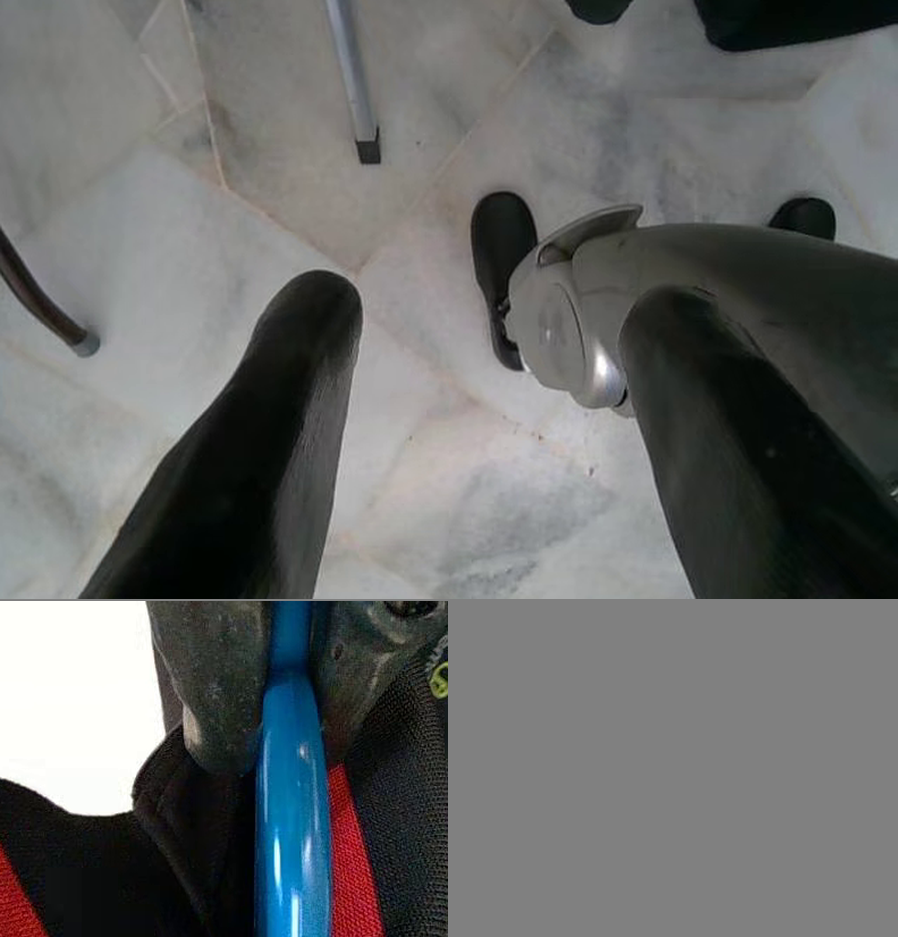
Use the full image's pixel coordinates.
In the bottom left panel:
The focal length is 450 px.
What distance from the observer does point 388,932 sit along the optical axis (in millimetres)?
76

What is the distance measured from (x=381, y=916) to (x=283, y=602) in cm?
5.6

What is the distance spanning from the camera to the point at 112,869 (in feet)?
0.300

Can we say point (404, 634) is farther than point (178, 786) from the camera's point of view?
No

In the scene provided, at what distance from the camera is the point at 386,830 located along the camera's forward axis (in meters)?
0.086

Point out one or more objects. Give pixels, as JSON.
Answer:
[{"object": "blue hanger", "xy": [288, 881]}]

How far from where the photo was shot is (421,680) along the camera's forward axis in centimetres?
9.6

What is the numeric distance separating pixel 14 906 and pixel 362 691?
64 mm

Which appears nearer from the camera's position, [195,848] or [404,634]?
[404,634]

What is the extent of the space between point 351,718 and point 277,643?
1.9 centimetres

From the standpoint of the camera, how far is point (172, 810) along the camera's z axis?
0.094 metres

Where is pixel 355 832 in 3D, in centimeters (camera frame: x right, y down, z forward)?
(2.6, 1.3, 8.7)

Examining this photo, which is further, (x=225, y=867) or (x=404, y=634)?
(x=225, y=867)

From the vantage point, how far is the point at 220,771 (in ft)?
0.302

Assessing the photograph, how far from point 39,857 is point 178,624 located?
5.0cm

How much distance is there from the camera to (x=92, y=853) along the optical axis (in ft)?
0.298

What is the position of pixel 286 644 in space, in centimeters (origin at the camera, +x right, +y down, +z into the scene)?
(0.9, -1.7, 6.3)

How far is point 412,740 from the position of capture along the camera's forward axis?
9.0 cm
